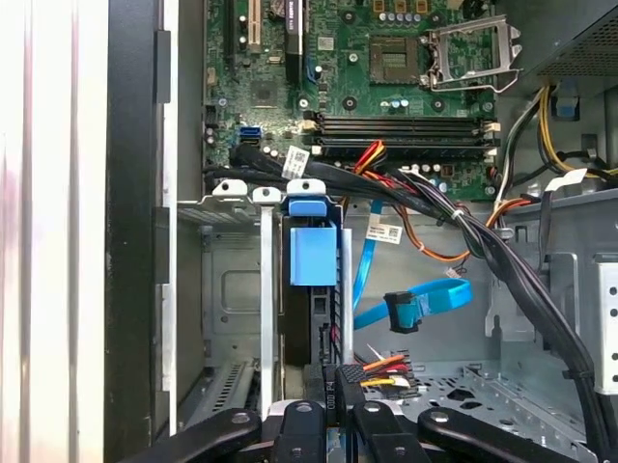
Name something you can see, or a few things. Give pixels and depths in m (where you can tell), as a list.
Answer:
- black power plug (330, 388)
- disk (314, 257): 0.172 m
- blue data cable (435, 298)

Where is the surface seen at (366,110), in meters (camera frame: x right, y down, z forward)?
(0.050, -0.105, 0.320)

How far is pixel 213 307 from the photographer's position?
32.0cm

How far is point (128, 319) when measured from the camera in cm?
15.1

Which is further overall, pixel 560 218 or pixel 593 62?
pixel 593 62

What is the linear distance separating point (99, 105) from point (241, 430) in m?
0.134

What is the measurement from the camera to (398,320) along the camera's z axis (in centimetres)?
20.8

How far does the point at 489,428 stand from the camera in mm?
103

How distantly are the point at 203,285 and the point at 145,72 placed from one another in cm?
19.9

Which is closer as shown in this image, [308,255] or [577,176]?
[308,255]

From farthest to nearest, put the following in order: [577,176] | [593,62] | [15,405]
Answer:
1. [593,62]
2. [577,176]
3. [15,405]

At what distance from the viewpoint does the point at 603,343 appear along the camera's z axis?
175 millimetres

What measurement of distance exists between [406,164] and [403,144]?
0.054 feet

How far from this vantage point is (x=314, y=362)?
0.577 ft

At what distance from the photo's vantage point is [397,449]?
8.8cm

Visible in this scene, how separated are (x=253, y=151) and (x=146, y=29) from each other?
109 millimetres

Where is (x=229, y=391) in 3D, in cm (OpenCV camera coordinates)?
(-4.9, 9.9, 24.2)

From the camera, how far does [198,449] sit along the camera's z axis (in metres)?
0.089
